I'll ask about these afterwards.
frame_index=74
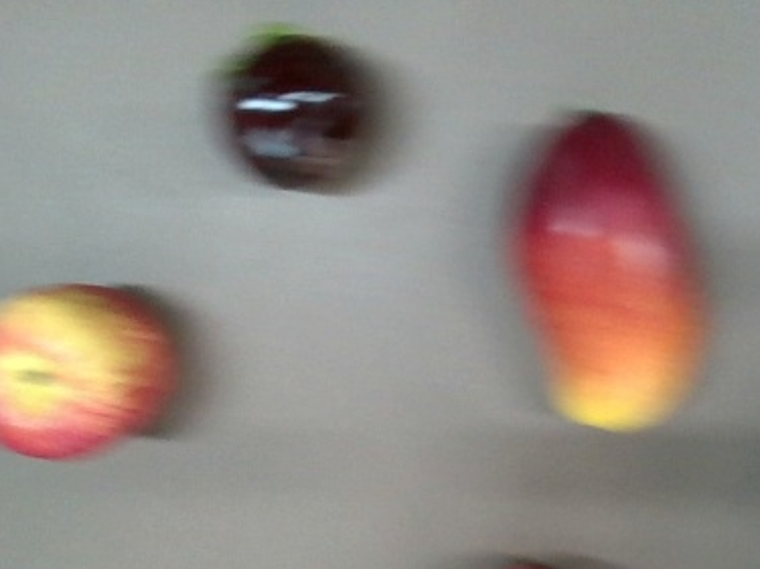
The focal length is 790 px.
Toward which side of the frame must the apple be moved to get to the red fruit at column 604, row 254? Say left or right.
Right

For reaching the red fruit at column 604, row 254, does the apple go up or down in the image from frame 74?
Up

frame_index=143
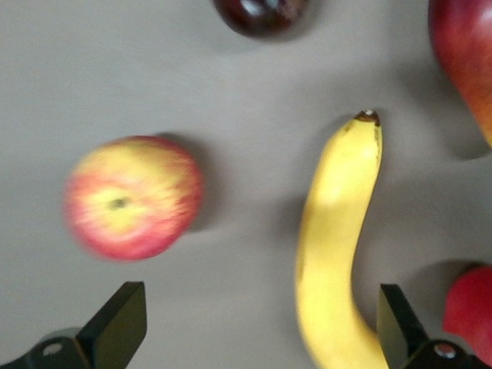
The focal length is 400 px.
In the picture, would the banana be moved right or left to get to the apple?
Left

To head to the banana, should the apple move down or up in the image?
Down

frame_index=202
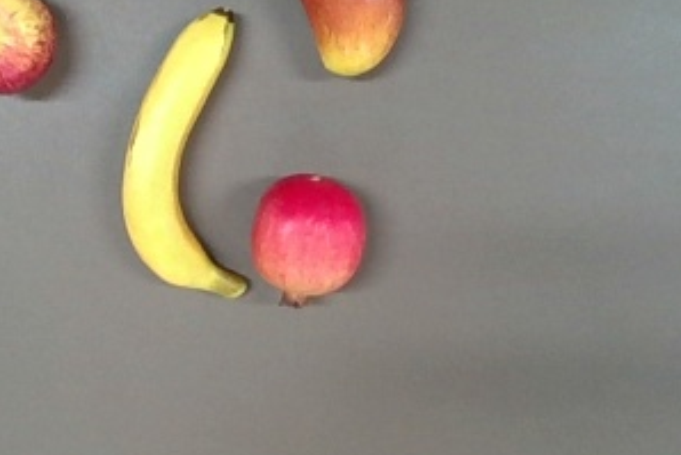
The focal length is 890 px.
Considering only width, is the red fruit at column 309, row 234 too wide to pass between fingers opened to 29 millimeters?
Yes

